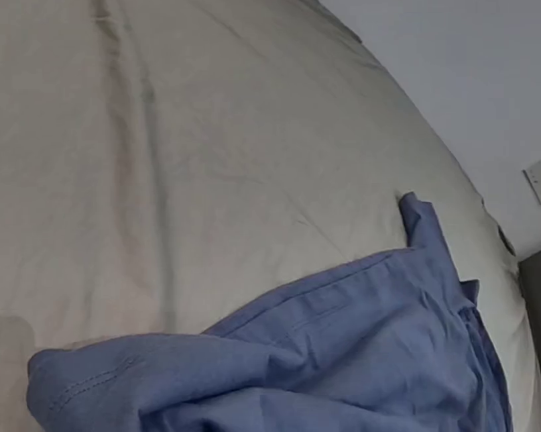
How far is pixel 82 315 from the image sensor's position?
14.1 centimetres

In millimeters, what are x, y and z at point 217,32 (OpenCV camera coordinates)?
(-47, -218, 421)

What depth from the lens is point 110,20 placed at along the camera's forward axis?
11.50 inches

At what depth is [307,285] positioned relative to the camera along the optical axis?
25.7cm

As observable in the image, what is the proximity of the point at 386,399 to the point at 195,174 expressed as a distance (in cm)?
20.3

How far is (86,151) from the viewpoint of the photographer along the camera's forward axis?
192mm

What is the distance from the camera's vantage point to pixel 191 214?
0.721 ft

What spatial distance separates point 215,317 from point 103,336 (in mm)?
65

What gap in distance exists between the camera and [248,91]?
37.2cm

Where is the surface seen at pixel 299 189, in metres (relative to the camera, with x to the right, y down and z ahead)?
(0.025, -0.022, 0.326)

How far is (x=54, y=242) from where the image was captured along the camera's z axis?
0.492ft

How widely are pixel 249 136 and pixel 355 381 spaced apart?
0.675ft

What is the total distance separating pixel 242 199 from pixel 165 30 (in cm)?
20.5

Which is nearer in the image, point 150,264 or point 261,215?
point 150,264

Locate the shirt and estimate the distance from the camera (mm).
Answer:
[324, 405], 190 mm

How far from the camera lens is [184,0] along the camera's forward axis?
42.8 centimetres

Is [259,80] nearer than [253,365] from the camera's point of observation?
No

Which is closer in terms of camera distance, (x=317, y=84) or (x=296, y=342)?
(x=296, y=342)
